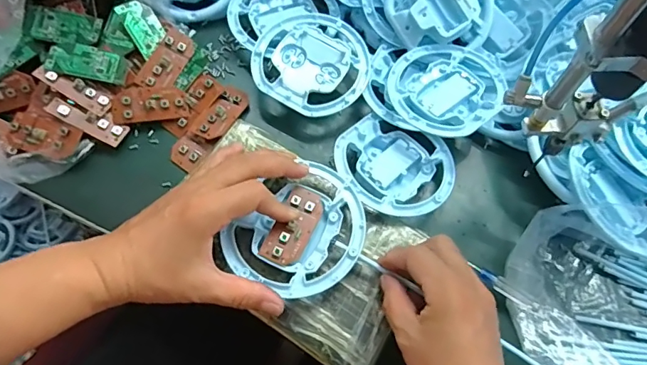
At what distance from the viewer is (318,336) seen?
13.64 inches

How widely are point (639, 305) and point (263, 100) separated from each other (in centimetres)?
38.6

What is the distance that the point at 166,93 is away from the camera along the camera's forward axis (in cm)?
42.7

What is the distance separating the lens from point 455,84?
1.374 feet

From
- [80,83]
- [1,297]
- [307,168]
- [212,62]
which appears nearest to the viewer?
[1,297]

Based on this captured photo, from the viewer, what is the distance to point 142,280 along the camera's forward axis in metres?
0.313

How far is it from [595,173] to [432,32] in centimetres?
19.2

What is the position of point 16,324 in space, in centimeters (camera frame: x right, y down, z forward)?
(-17.0, 7.9, 28.4)

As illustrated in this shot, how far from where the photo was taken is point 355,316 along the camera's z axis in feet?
1.151

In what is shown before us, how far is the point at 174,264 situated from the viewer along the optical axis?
1.024 feet

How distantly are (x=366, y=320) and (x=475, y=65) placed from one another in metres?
0.252

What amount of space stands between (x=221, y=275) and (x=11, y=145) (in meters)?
0.228

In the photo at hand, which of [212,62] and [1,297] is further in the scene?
[212,62]

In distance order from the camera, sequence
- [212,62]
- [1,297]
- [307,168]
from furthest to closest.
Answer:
[212,62], [307,168], [1,297]

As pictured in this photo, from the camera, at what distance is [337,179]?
37.9 cm

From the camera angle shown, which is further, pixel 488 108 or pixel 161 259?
pixel 488 108

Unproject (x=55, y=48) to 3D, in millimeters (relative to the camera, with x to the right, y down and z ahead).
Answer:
(-223, -113, 413)

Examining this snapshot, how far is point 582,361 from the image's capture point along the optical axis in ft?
1.163

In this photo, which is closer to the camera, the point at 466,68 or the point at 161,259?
the point at 161,259

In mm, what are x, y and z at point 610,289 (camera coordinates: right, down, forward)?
(247, 92, 387)

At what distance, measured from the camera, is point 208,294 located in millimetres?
319

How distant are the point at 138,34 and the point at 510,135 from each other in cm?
35.1

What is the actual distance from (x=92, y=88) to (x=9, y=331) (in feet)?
0.696
